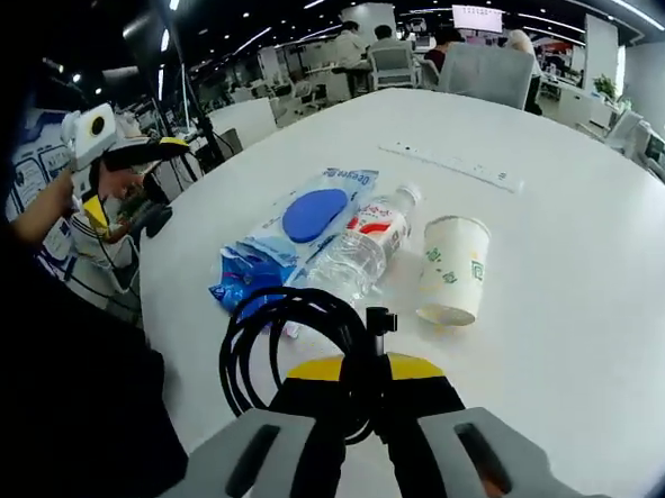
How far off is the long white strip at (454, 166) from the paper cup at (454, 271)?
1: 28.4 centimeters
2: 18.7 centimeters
1
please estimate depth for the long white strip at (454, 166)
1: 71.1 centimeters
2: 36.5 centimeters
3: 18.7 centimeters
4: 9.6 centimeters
2
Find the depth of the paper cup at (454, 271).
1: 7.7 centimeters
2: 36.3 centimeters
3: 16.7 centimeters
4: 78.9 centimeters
3
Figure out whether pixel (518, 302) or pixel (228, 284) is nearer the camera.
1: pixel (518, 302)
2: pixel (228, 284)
1
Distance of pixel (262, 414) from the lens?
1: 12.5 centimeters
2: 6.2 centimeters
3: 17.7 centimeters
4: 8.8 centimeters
2
